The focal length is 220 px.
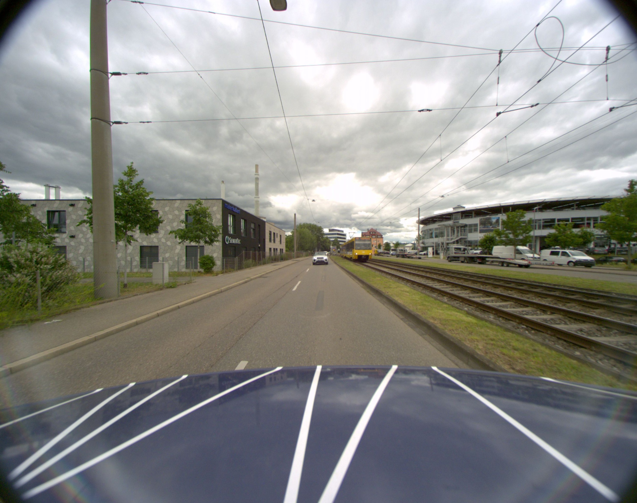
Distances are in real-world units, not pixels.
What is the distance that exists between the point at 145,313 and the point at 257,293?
3.92m

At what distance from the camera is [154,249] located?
24.2 m

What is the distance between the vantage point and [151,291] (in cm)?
969

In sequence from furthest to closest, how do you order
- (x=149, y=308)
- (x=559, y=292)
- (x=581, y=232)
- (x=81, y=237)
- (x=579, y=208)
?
(x=579, y=208) → (x=581, y=232) → (x=81, y=237) → (x=559, y=292) → (x=149, y=308)

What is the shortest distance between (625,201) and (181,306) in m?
31.9

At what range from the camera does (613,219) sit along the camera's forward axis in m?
18.5

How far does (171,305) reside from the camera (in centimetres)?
703

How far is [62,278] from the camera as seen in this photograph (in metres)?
6.20

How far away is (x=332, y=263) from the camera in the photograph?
2589cm

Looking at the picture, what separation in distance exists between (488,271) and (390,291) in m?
10.2

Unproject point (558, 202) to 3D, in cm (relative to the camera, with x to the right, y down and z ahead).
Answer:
(5787, -1242, 5428)

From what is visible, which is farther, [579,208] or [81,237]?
[579,208]

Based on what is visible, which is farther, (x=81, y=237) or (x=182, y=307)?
(x=81, y=237)

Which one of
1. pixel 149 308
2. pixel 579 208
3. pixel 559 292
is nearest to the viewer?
pixel 149 308

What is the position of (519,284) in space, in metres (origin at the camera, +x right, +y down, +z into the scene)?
(8.87, 1.35, 9.92)

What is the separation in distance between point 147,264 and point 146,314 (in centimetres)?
1528

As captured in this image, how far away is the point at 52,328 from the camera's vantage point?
4847mm

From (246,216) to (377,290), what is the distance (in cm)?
2686

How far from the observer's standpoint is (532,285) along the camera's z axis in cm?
934

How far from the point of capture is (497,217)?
54.7 m

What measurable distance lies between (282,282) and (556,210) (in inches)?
2593

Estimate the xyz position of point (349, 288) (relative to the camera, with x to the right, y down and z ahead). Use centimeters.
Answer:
(127, 147, 953)

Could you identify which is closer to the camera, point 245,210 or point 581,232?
point 245,210
